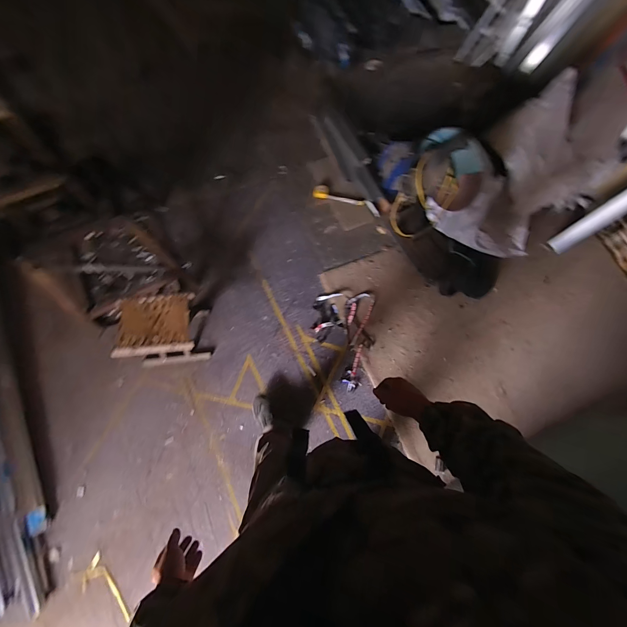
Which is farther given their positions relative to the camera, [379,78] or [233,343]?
[379,78]

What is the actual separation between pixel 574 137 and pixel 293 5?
1.660 m

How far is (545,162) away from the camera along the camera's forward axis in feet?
5.133

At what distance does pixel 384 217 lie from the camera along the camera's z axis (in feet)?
5.371

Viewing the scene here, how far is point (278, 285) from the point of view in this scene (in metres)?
1.530

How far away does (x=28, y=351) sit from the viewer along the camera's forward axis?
4.257 feet

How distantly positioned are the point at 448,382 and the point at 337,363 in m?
0.548

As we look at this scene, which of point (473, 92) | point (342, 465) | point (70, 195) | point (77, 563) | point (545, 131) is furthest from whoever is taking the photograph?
point (473, 92)

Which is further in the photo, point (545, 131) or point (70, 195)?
point (545, 131)

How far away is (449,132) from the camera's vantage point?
127.0 centimetres

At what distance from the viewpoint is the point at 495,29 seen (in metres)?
1.953

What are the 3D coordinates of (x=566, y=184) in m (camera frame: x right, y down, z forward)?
(1.365, -0.693, 1.607)

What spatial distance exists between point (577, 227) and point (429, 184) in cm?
100.2

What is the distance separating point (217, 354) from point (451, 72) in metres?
2.313

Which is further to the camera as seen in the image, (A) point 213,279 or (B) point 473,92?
(B) point 473,92

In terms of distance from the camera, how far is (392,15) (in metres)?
1.896

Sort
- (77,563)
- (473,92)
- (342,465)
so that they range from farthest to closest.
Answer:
(473,92), (77,563), (342,465)

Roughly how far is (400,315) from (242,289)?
0.818 meters

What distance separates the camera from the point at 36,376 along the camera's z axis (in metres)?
1.310

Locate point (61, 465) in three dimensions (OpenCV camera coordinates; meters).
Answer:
(-1.042, 0.630, 1.234)

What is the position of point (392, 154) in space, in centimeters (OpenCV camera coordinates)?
(42.2, -84.7, 160.6)

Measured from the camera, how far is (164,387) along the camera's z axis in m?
1.356

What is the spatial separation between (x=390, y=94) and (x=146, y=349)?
2.140m
